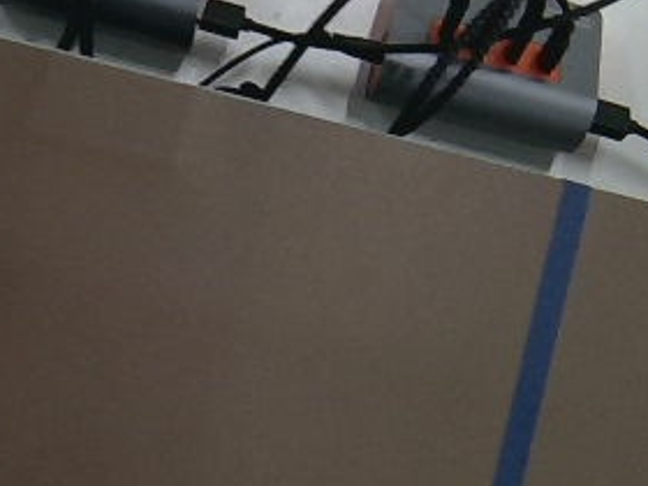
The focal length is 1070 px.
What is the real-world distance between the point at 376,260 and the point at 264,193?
0.045 m

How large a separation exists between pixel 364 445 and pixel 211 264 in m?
0.080

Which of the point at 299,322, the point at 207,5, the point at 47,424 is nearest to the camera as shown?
the point at 47,424

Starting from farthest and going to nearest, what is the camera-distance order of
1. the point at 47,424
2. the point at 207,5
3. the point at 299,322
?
1. the point at 207,5
2. the point at 299,322
3. the point at 47,424

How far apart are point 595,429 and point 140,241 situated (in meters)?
0.168

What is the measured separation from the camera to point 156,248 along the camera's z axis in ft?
1.188

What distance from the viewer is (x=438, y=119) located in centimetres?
48.6

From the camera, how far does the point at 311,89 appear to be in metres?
0.496

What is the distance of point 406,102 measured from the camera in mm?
481

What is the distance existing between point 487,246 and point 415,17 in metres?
0.143

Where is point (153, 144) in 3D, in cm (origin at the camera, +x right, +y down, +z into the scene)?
(-5.9, -3.4, 36.9)

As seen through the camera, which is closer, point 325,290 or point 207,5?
point 325,290

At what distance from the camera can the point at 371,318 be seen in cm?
37.2

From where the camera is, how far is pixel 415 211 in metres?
0.383

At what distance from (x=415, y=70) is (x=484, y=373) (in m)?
0.153

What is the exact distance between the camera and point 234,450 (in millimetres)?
354

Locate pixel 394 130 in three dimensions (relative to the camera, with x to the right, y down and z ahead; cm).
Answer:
(2.7, -4.5, 44.1)

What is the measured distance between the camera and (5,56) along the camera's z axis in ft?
1.197

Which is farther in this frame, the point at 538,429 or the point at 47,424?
the point at 538,429

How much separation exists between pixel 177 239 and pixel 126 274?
2.1cm

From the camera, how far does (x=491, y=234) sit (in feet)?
1.268

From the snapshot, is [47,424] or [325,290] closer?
[47,424]

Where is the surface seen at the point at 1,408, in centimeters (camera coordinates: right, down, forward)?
(-10.6, 5.4, 34.1)
